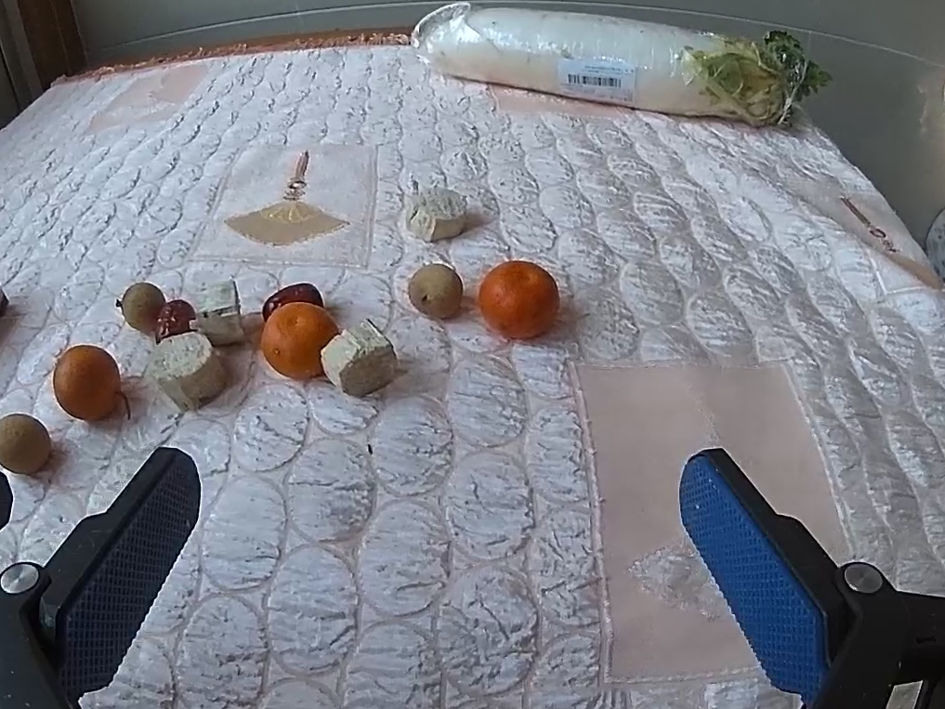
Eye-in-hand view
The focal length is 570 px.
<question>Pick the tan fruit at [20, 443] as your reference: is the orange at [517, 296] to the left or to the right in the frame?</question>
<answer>Right.</answer>
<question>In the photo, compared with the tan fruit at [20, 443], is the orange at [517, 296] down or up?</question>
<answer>Up.</answer>
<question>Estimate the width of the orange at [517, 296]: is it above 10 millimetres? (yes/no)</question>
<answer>Yes.</answer>
